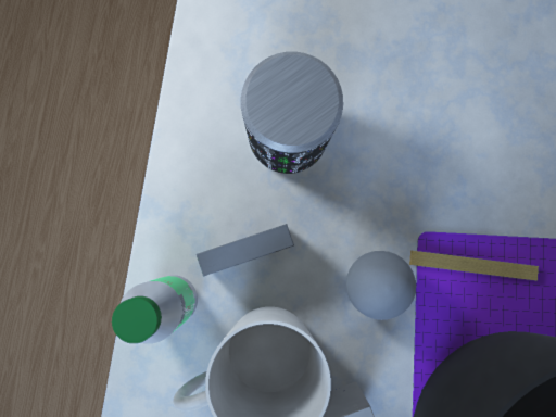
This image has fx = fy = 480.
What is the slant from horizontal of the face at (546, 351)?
roughly 89 deg
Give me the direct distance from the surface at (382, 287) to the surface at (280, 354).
roughly 116 mm
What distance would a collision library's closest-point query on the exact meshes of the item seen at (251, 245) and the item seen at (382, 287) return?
roughly 53 mm
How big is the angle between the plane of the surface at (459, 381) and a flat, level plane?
roughly 88 deg
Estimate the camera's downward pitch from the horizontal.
roughly 86 deg
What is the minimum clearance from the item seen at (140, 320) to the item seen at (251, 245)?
roughly 20 mm
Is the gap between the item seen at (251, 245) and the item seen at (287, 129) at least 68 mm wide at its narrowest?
no
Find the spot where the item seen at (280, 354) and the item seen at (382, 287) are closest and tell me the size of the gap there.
roughly 44 mm
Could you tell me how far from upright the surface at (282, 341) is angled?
roughly 90 deg
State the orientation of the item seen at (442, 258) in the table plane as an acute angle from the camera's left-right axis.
roughly 7 deg
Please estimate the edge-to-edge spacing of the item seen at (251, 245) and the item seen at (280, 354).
roughly 42 mm
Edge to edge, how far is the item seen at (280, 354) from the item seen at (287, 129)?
roughly 118 mm
